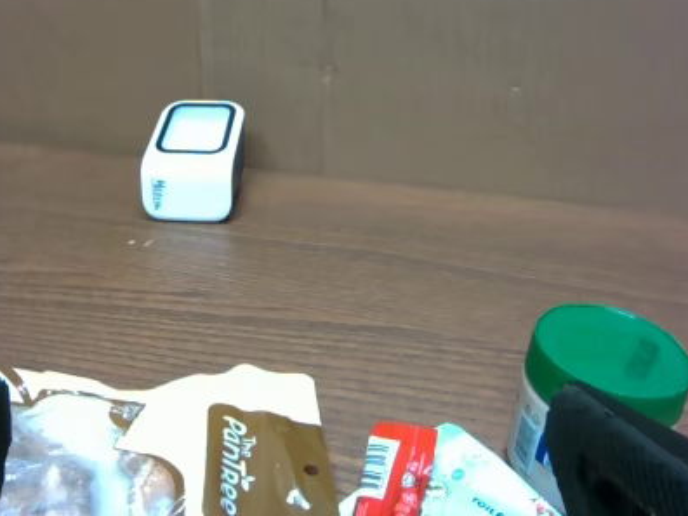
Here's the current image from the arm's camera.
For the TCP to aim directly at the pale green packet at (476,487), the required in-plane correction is 88mm right and 150mm down.
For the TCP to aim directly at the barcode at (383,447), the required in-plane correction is 49mm right and 151mm down.
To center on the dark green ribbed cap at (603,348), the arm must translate right.
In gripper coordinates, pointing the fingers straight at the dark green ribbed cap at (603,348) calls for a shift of 147mm right and 96mm down.
